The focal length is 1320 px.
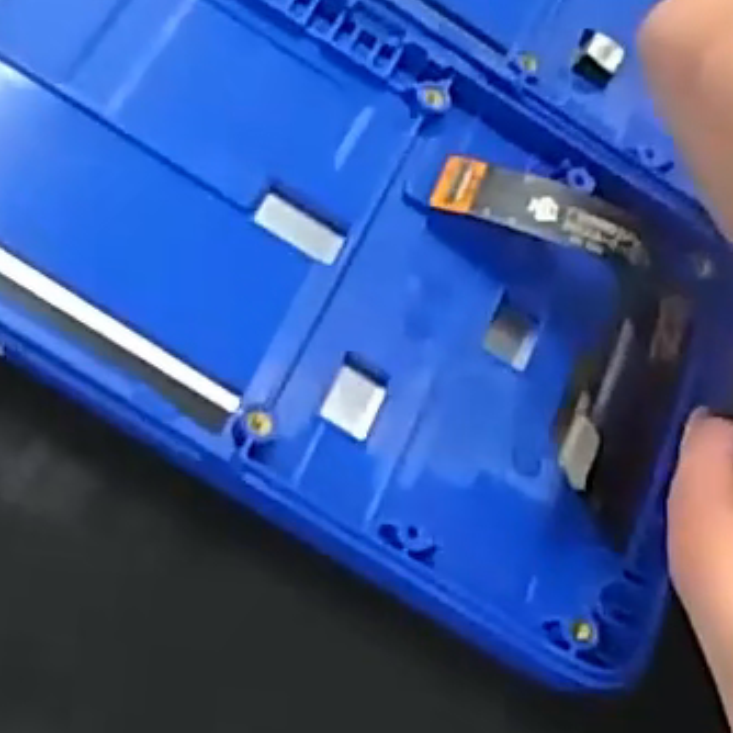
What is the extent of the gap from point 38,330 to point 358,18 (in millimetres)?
74

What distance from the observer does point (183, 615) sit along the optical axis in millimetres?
165

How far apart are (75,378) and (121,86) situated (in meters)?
0.04

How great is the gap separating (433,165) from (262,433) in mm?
55

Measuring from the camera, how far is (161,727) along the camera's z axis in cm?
15.9

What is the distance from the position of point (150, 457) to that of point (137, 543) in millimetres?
11

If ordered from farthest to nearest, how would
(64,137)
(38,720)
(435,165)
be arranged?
(435,165) → (64,137) → (38,720)

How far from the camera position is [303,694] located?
167 mm

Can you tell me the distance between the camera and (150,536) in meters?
0.17

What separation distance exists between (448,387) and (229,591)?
4.4 cm

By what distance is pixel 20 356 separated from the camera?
166 millimetres

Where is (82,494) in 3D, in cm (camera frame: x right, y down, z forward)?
(-3.6, 1.6, 16.4)

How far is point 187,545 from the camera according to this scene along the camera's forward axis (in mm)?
168

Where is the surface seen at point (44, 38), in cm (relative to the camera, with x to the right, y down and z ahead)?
(-4.6, -4.7, 18.4)

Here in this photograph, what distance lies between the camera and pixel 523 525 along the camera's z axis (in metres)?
0.18

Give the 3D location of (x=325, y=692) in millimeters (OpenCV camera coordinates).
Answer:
(-5, 41, 168)

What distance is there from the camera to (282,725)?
0.16 meters

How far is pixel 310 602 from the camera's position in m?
0.17

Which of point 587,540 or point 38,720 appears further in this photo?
point 587,540

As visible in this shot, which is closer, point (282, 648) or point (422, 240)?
point (282, 648)

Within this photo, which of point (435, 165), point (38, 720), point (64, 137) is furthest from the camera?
point (435, 165)

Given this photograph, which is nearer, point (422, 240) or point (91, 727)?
point (91, 727)

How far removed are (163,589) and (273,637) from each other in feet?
0.05
